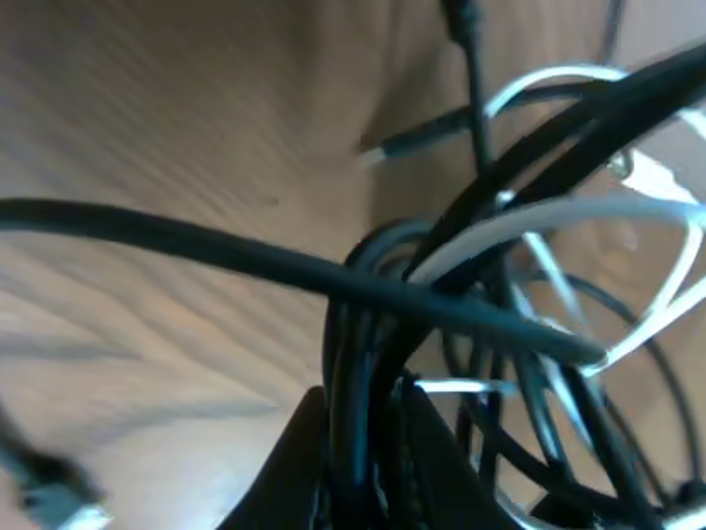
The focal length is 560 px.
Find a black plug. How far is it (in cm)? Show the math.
Pixel: (58, 503)
Edges: (21, 492), (98, 492)
Size in pixels = 98 − 21 = 77 px
True size ≈ 2.5 cm
Distance from the camera = focal length × true size / size in pixels = 560 × 2.5 / 77 = 18.2 cm
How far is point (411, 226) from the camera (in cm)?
23.6
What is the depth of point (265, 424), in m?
0.23
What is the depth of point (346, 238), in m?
0.22
